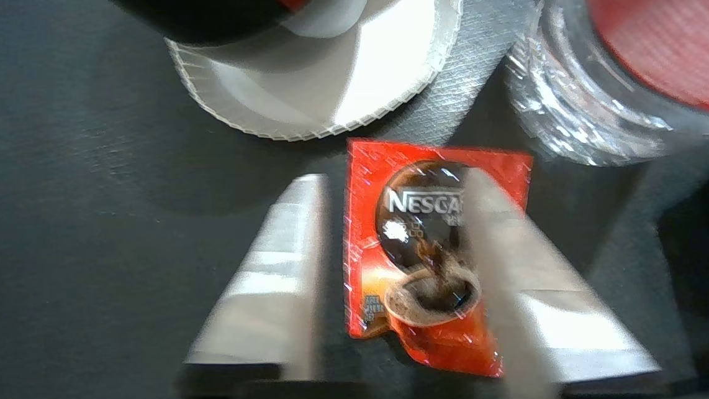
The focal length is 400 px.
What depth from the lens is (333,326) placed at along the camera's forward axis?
0.157 metres

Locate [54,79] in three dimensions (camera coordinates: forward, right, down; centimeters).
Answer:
(17.3, -12.9, -5.1)

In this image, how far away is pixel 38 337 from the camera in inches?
6.57

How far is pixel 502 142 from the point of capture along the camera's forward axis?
0.159 metres

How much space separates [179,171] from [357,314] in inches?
3.69

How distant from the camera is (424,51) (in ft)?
0.523

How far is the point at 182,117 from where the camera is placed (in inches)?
6.65

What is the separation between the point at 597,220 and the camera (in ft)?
0.491

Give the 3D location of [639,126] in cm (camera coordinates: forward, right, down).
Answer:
(11.2, 7.9, -2.0)

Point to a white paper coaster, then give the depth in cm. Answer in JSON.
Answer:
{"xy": [329, 73], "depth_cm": 16.1}

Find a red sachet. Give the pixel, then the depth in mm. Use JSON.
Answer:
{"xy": [416, 254], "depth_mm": 144}

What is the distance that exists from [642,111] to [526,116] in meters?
0.045

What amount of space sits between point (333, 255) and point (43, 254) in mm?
125

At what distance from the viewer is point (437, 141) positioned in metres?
0.162

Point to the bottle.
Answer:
[609, 92]

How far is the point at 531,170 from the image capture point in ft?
0.506

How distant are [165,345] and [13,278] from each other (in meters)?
0.072
